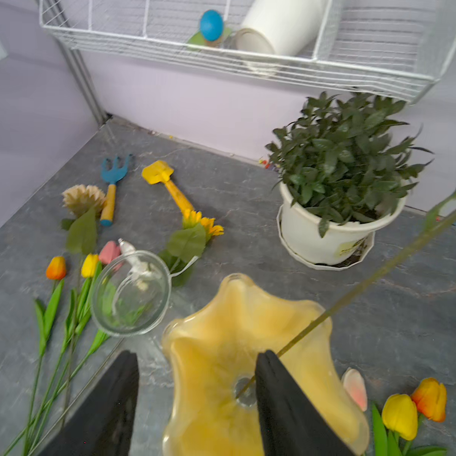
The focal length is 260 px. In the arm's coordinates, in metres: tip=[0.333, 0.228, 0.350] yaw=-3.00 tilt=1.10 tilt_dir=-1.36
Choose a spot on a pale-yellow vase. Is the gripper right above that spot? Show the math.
Pale-yellow vase: pixel (222, 315)
Going straight down, the gripper lands at: (225, 408)
Error right in the image ≈ 0.007 m
Error up in the image ≈ 0.058 m
Image right, in the arm's axes = (cos(yaw), sin(yaw)) = (cos(-3.00), sin(-3.00)) = (-0.990, -0.141)
Image up, in the arm's axes = (-sin(yaw), cos(yaw)) = (0.141, -0.990)
Move = error right × image right + error up × image up = 0.007 × (-0.990, -0.141) + 0.058 × (0.141, -0.990) = (0.001, -0.058) m
Goal = tip + move = (0.333, 0.228) + (0.001, -0.058) = (0.334, 0.170) m
Length of the move = √(0.001² + (-0.058)²) = 0.058 m
Lined up (within 0.02 m)? 0.058 ≥ 0.02, so no
